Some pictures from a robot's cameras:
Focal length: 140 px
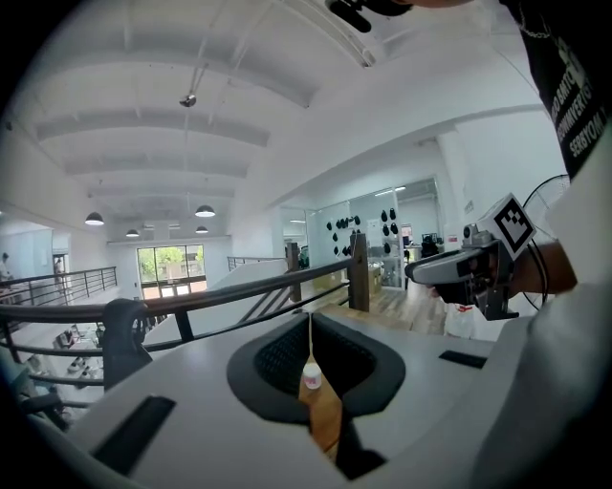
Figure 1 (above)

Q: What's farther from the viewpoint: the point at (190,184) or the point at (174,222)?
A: point at (174,222)
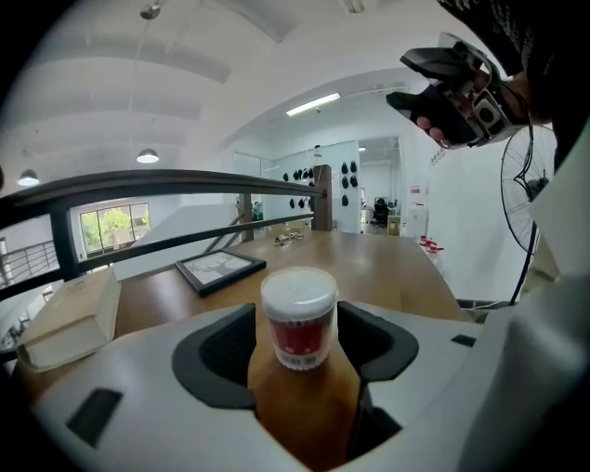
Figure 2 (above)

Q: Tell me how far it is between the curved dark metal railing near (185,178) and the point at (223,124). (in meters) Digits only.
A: 2.68
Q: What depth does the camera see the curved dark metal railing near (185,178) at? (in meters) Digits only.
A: 0.38
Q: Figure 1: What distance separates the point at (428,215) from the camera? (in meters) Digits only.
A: 5.06
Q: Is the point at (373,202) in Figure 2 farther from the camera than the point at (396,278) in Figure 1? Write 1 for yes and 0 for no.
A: 1
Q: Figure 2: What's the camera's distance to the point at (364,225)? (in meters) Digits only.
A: 5.83
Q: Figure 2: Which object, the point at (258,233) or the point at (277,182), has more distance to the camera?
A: point at (258,233)
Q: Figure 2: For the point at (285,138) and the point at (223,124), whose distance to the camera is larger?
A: point at (285,138)
